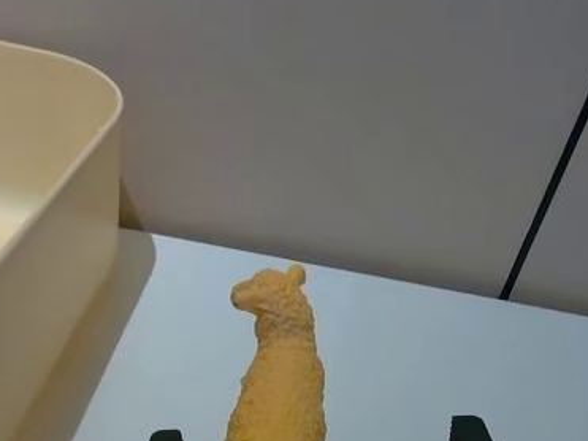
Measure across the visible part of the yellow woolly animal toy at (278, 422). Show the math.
True size ≈ 2.8 cm
Endpoints: (231, 418), (327, 428)
Size in pixels = √((327 − 231)² + (428 − 418)²) = 97 px
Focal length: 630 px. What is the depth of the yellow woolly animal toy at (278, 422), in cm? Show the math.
Depth = focal length × true size ÷ size in pixels = 630 × 2.8 ÷ 97 = 18.2 cm
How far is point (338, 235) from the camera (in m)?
0.33
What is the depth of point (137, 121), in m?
0.30
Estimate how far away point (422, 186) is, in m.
0.31
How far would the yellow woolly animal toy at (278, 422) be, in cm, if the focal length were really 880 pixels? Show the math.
Depth = focal length × true size ÷ size in pixels = 880 × 2.8 ÷ 97 = 25.4 cm
